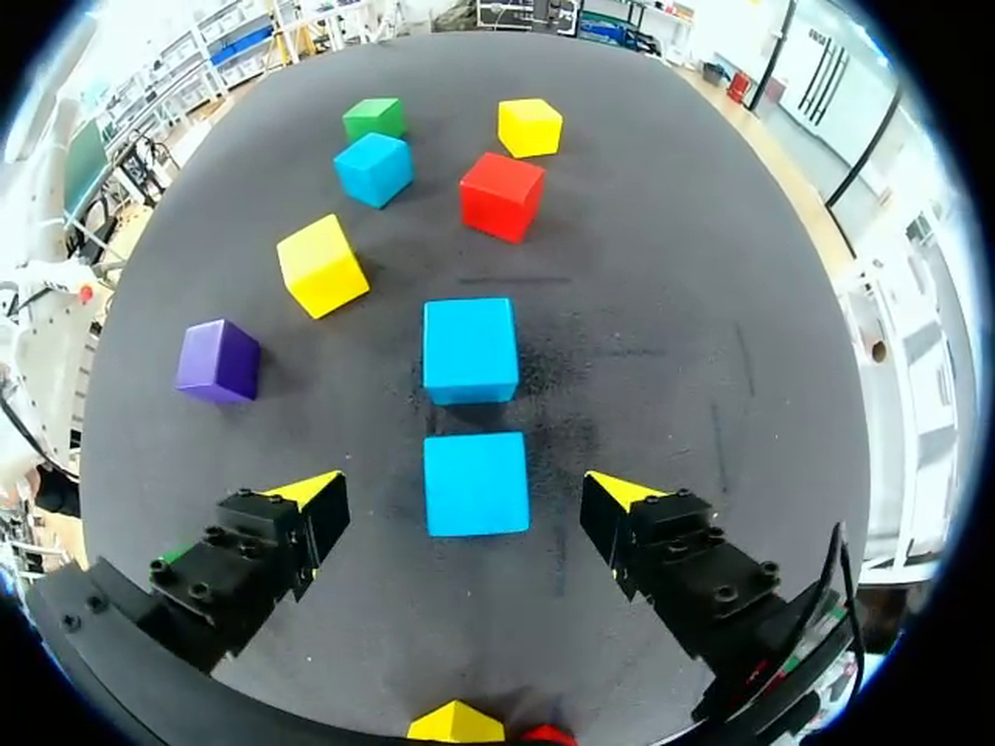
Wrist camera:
From where the picture was taken, the yellow cube near (322, 275) is about 12 cm away.
A string stretched from the yellow cube near (322, 275) to the purple cube near (219, 356) would measure 6 cm.
Side to side, the width of the blue cube near (474, 473) is about 3 cm.
